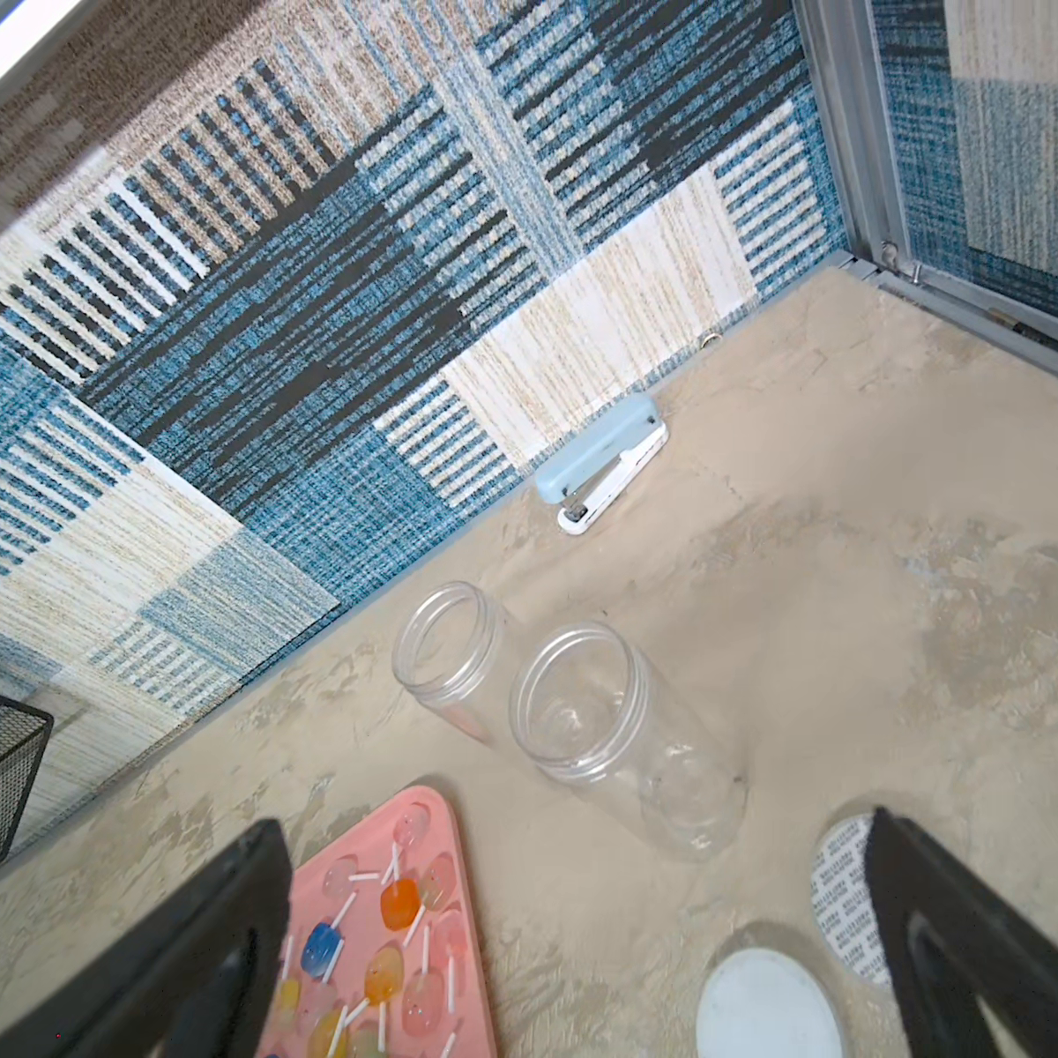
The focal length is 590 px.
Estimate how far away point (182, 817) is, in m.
0.496
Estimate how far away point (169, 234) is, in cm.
38.9
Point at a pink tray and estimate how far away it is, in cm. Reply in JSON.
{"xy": [365, 843], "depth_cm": 37.7}
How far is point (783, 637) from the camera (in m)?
0.315
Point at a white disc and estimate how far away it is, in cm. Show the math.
Pixel: (764, 1011)
Endpoints: (700, 1002), (828, 1002)
Span in the image = 828 − 700 = 128 px
True span ≈ 4.8 cm
Distance = focal length × true span ÷ span in the image = 590 × 4.8 ÷ 128 = 22.1 cm
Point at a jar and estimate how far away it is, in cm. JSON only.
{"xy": [618, 751], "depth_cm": 20.1}
